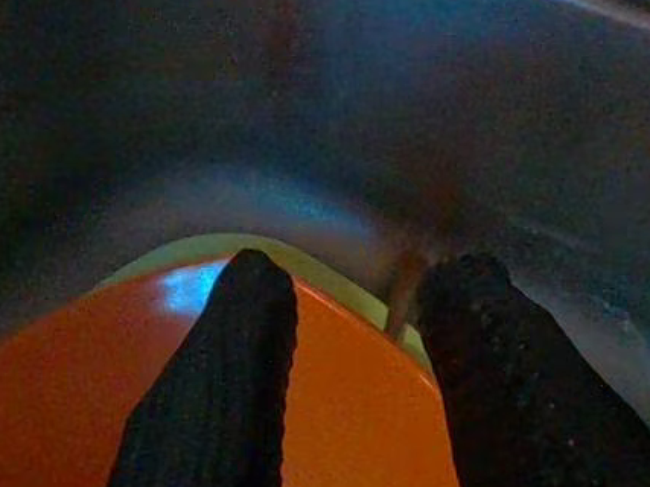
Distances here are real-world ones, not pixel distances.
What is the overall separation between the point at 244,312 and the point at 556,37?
0.24 meters

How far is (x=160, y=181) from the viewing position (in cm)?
31.8

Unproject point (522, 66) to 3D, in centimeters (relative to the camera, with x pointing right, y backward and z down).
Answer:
(9.0, -27.8, -8.0)

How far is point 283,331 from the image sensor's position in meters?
0.08

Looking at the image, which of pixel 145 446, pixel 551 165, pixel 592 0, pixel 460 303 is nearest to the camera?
pixel 145 446

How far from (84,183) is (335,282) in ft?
0.45

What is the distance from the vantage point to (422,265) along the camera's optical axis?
0.34 metres

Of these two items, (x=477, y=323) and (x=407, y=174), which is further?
(x=407, y=174)

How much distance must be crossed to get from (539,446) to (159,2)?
259 mm

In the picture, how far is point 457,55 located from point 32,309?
225mm

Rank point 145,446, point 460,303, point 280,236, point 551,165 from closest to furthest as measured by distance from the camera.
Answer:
1. point 145,446
2. point 460,303
3. point 551,165
4. point 280,236

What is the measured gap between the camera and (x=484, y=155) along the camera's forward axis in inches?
12.11

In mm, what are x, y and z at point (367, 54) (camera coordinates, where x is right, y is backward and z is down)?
(21, -295, -91)

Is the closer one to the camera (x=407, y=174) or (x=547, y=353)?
(x=547, y=353)

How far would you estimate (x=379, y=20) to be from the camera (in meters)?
0.28

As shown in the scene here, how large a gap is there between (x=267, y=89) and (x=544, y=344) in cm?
26.0

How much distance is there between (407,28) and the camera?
0.931 feet

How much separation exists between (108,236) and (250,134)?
0.09 meters

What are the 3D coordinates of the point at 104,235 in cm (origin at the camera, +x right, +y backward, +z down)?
(-11.0, -30.1, -0.4)

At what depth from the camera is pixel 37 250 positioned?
0.27 m

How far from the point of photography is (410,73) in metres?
0.29

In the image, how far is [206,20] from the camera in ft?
0.93

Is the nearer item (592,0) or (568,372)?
(568,372)
